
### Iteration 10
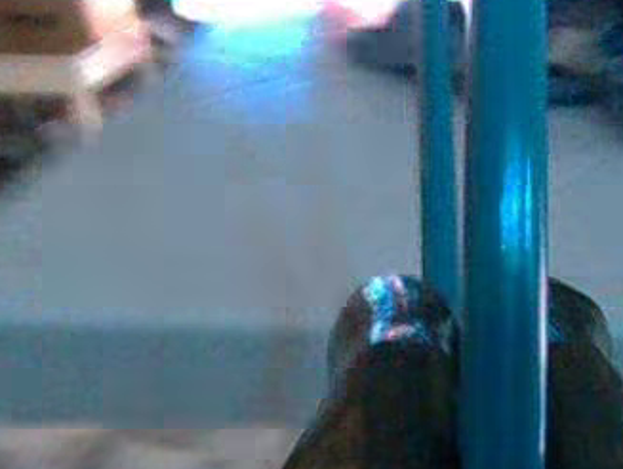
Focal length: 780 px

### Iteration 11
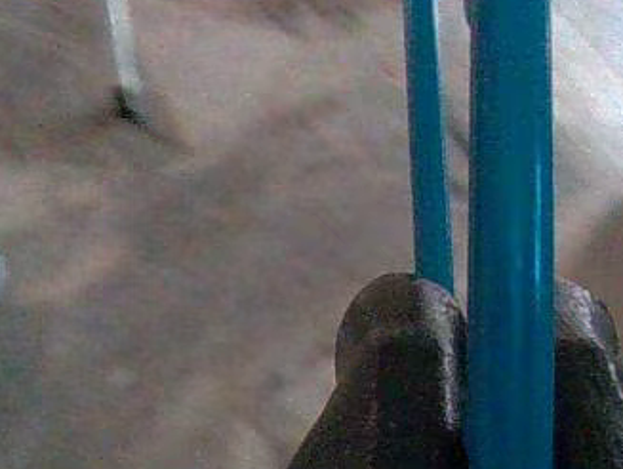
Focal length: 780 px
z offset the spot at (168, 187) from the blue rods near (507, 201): 33.9 inches

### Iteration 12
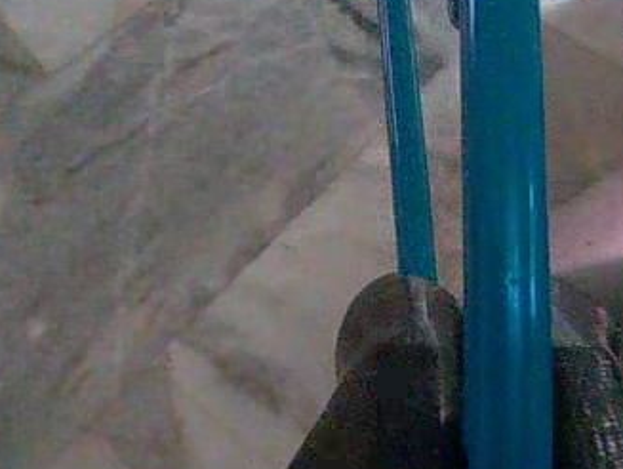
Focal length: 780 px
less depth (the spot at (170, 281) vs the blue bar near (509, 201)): The blue bar near (509, 201)
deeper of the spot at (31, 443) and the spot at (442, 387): The spot at (31, 443)
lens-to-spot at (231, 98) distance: 35.0 inches
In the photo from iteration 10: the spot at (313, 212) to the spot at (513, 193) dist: 10.4 inches

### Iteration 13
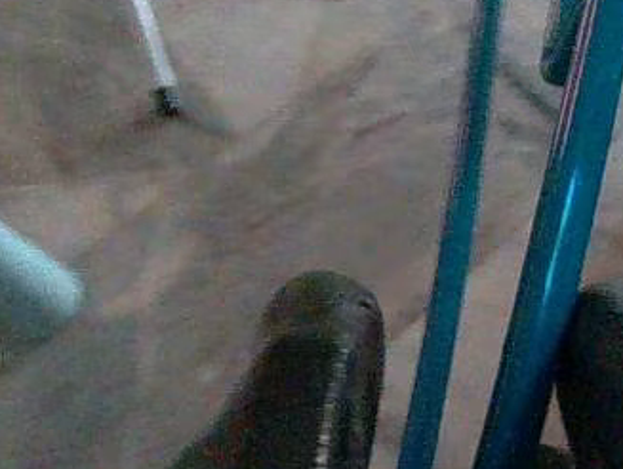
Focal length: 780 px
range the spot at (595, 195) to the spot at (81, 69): 38.0 inches
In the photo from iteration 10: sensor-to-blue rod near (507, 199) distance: 2.4 inches

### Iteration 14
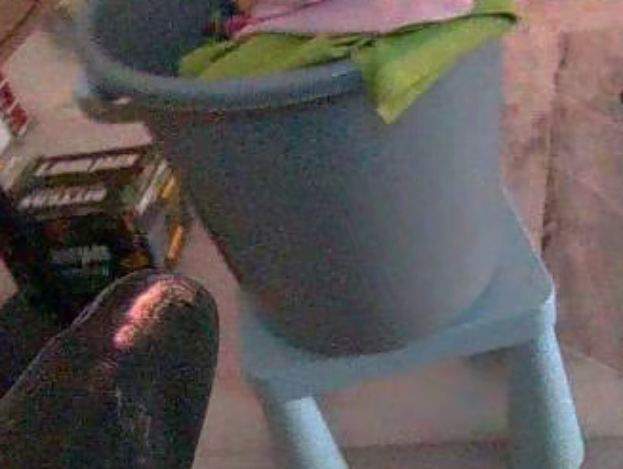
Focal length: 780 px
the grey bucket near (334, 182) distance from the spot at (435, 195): 3.2 inches
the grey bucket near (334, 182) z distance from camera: 19.7 inches
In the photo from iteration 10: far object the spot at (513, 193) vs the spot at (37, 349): The spot at (37, 349)
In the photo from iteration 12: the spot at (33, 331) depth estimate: 30.2 inches
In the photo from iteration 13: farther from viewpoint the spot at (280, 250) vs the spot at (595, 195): The spot at (280, 250)
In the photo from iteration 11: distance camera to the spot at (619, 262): 36.7 inches
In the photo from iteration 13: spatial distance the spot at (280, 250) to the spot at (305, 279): 30.5 inches
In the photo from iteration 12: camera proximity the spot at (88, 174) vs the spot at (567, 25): The spot at (88, 174)
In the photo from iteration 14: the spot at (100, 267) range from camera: 46.7 inches
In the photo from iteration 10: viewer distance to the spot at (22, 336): 10.8 inches
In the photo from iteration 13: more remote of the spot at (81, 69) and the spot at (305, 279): The spot at (81, 69)
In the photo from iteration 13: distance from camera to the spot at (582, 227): 3.6 inches
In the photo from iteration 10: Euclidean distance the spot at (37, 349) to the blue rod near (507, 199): 9.6 inches
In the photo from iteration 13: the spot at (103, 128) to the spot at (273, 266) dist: 10.6 inches
